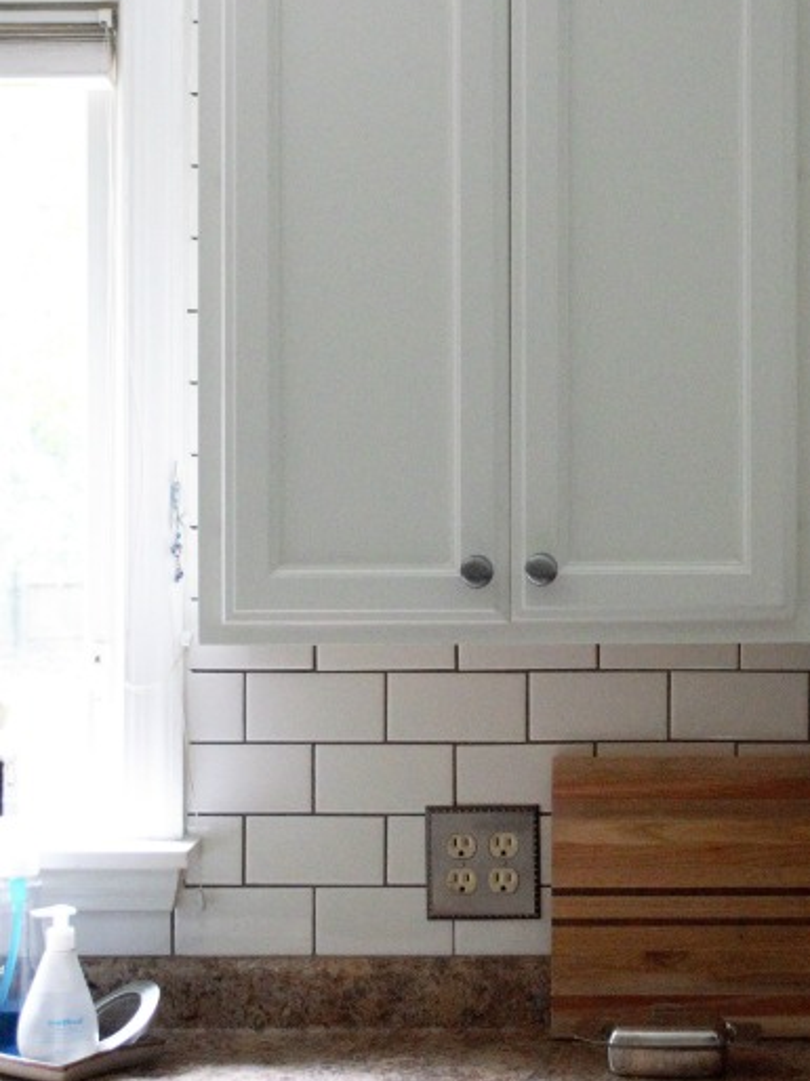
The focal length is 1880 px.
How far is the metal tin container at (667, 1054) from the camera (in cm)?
206.2
